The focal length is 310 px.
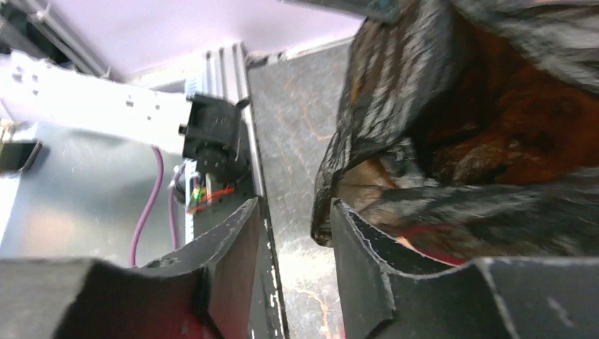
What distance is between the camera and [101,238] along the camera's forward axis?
489 mm

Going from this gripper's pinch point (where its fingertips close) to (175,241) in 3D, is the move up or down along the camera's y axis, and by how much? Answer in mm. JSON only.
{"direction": "down", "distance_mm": 91}

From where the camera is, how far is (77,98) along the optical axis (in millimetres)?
330

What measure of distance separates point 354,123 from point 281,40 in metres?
0.546

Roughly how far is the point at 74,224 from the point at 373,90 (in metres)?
0.550

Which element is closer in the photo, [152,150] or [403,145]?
[403,145]

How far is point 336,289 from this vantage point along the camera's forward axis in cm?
38.9

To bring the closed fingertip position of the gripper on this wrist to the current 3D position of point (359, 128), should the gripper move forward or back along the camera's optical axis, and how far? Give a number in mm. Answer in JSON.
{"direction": "forward", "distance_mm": 37}

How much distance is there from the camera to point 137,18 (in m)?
0.568

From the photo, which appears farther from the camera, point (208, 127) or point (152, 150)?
point (152, 150)

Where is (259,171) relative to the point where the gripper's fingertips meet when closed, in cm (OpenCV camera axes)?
(-6.0, -1.4, 34.1)

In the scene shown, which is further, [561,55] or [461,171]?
[461,171]

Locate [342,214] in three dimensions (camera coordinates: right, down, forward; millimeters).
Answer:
(17, 17, 119)

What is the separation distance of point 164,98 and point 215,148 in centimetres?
8.5

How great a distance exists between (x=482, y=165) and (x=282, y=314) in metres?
0.312

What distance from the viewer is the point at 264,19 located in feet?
2.027

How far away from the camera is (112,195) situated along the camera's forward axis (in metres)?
0.525

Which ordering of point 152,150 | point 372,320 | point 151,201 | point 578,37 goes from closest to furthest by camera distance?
point 372,320
point 578,37
point 151,201
point 152,150

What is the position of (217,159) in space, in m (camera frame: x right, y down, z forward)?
(-0.101, -0.014, 0.385)

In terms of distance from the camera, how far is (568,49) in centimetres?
16.7

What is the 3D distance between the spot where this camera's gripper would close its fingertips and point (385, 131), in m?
0.076

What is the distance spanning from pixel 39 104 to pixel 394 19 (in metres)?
0.360

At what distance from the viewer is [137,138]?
366 mm

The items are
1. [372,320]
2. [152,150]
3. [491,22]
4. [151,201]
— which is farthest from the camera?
[152,150]

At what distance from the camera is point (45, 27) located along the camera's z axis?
1.717 ft

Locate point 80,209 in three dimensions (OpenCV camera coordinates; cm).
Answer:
(-37.6, 6.7, 52.4)

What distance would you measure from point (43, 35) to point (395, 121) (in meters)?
0.665
